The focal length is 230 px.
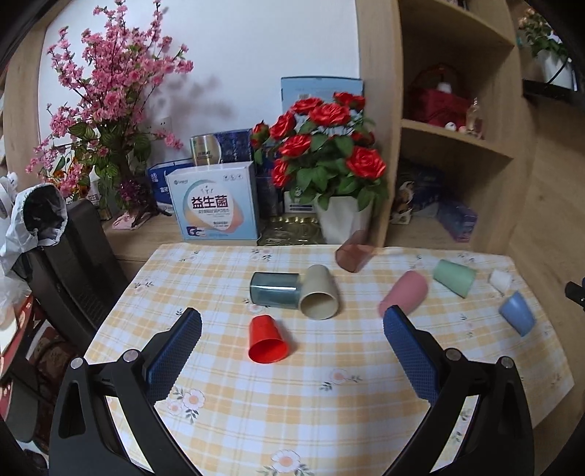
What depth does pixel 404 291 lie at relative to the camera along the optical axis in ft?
1.285

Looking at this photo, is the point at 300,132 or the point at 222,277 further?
the point at 222,277

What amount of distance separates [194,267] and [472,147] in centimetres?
102.3

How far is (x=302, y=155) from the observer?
456 mm

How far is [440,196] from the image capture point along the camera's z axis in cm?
76.3

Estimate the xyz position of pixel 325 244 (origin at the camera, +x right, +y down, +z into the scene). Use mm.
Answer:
(106, 4, 683)

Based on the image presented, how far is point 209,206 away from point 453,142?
98.2 cm

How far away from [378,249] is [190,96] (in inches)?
35.84

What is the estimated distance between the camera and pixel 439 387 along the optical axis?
0.054 m

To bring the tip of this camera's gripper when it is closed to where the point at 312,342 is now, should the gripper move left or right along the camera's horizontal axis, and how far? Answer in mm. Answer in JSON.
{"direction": "right", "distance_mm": 38}

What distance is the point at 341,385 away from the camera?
0.304 metres

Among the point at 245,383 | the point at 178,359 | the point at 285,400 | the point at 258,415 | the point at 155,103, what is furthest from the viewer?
the point at 155,103

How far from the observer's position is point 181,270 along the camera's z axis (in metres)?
0.553

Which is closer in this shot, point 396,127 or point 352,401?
point 352,401

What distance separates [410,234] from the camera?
71.7 centimetres

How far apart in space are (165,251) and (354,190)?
57.2cm

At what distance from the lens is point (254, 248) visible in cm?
63.2

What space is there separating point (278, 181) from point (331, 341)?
1.206 ft

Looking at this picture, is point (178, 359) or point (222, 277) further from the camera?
point (222, 277)

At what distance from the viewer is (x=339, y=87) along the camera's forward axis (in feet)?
1.970

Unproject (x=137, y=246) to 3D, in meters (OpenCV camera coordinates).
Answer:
(-0.591, 0.012, 0.720)

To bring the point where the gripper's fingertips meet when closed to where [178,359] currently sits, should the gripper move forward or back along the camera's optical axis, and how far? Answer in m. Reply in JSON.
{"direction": "back", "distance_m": 0.051}

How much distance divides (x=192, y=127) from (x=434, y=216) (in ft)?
3.566

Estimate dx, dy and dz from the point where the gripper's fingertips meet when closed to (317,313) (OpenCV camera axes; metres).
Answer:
(0.053, 0.105, 0.298)

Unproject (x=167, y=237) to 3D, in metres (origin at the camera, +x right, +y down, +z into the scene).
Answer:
(-0.467, -0.022, 0.760)

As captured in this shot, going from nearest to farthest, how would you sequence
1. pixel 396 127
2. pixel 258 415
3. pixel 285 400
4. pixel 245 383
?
pixel 258 415 → pixel 285 400 → pixel 245 383 → pixel 396 127

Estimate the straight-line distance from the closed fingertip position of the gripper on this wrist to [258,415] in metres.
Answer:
0.266
